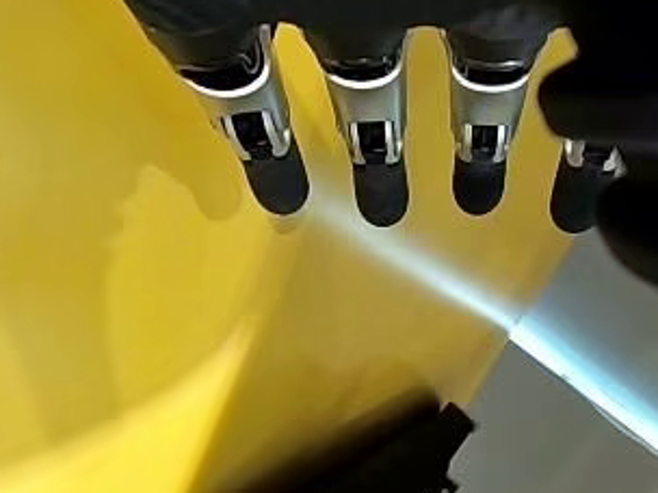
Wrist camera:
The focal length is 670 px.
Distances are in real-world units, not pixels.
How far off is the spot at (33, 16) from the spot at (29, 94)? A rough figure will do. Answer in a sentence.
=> My estimate is 13 millimetres.
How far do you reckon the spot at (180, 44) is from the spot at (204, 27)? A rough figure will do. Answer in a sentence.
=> That's roughly 9 millimetres.
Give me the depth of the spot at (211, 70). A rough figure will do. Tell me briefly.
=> Maybe 122 millimetres.
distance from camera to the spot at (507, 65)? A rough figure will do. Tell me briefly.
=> 137 millimetres or so.
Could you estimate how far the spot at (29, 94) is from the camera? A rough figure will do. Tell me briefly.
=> Approximately 125 millimetres.
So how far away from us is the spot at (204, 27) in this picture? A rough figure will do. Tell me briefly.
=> Around 101 millimetres.
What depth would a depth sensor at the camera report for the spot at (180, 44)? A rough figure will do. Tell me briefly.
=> About 109 millimetres.
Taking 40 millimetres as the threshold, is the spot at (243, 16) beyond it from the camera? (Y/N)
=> Y
